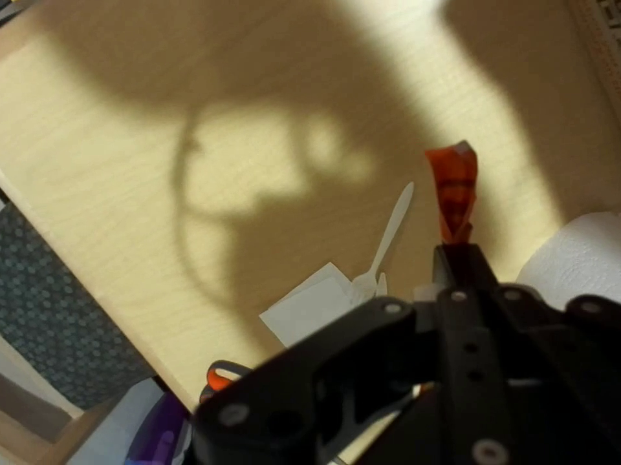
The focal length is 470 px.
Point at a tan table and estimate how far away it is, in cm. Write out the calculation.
Pixel: (238, 155)
Edges: (42, 234), (573, 24)
Span in pixels = sqrt((573 - 42)^2 + (234 - 24)^2) = 571 px
Actual span ≈ 51.3 cm
Distance = focal length * actual span / span in pixels = 470 * 51.3 / 571 = 42.2 cm
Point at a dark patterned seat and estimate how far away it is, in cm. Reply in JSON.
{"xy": [43, 290], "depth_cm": 83.4}
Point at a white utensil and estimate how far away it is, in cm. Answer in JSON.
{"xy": [393, 227], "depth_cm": 44.0}
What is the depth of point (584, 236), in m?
0.40
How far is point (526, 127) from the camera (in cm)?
39.9
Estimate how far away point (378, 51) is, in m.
0.38
